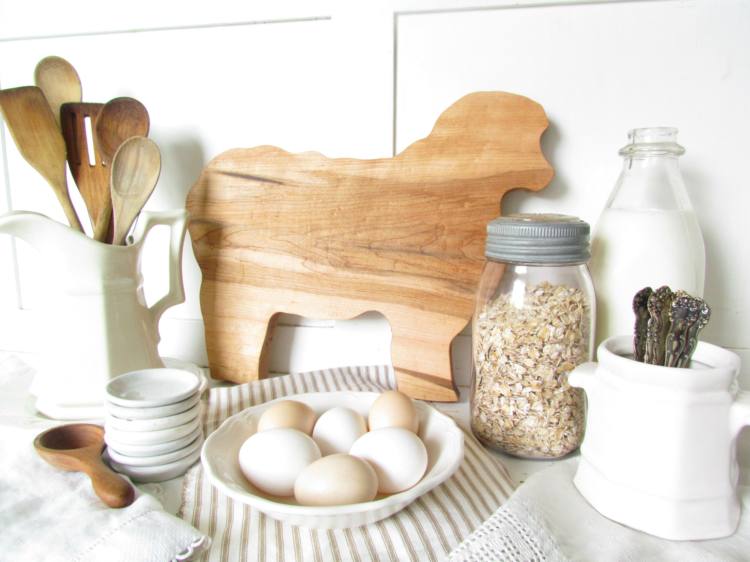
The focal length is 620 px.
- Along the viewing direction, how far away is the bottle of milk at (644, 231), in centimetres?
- I'd estimate 47.8 centimetres.
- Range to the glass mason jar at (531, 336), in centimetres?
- That's 45.3 centimetres.
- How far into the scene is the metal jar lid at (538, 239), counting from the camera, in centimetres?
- That's 43.8 centimetres.
